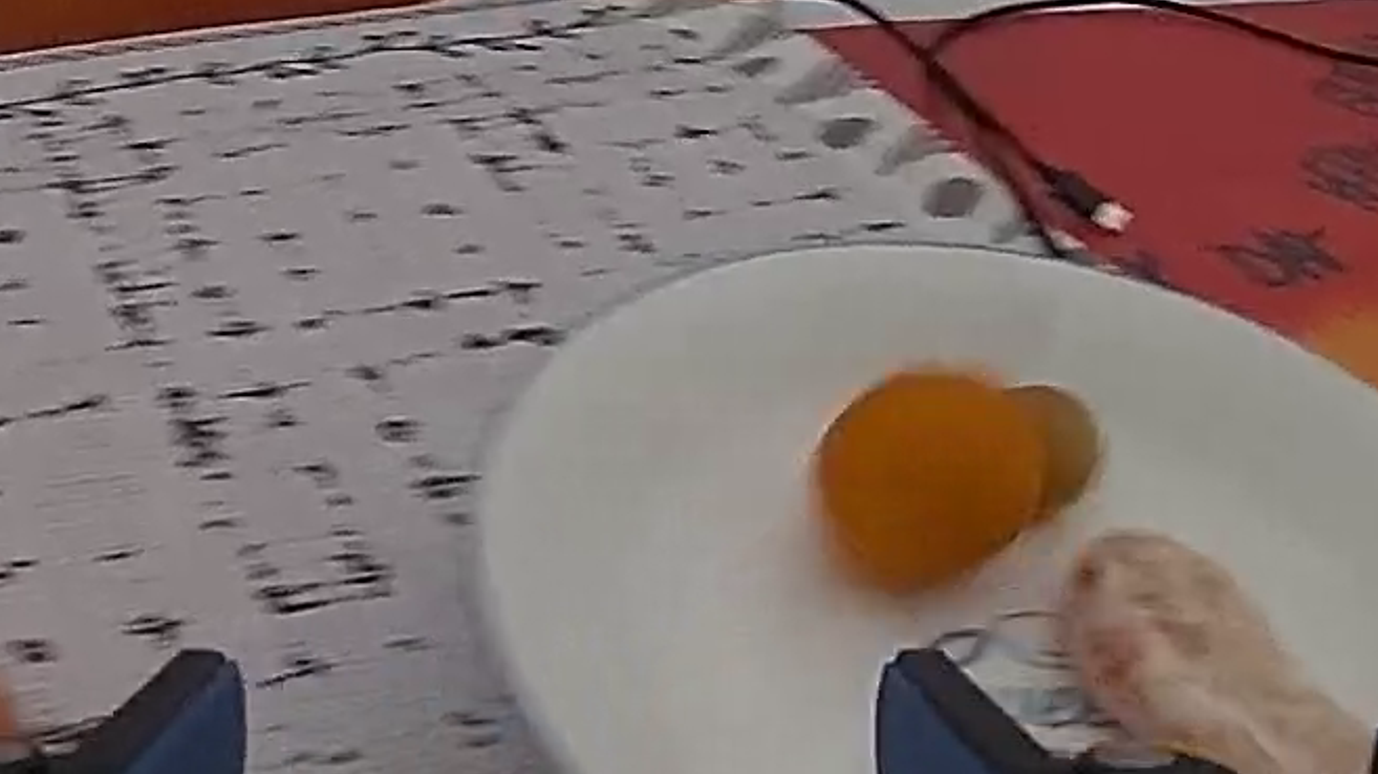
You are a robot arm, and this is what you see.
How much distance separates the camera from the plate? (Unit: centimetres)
26.3 centimeters
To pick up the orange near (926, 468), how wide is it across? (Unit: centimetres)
4.3 centimeters
